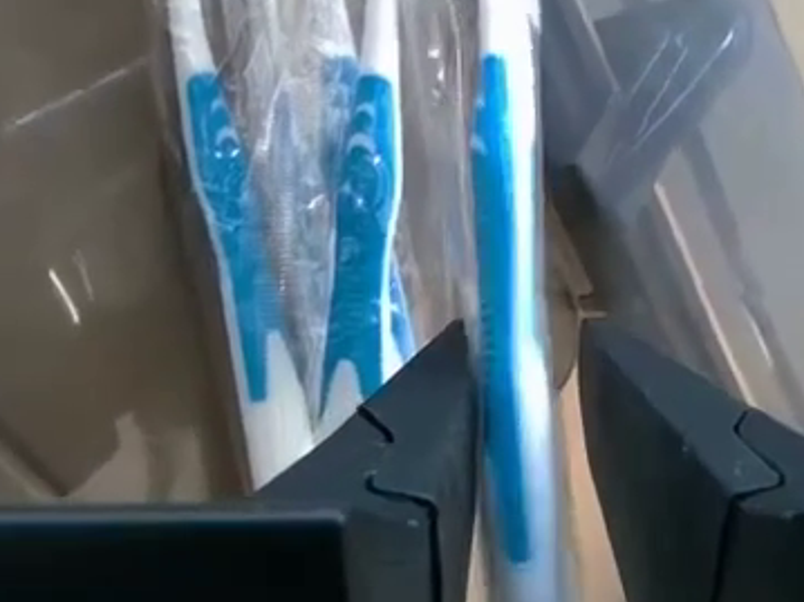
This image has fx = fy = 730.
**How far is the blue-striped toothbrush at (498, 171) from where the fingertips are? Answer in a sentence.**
The blue-striped toothbrush at (498, 171) is located 2.9 centimetres from the end effector's fingertips.

